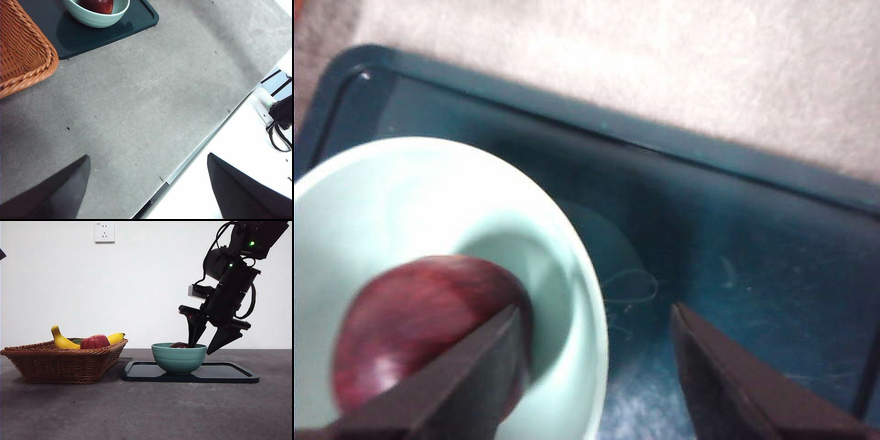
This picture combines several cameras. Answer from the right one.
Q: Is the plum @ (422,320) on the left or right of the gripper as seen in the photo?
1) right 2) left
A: 2
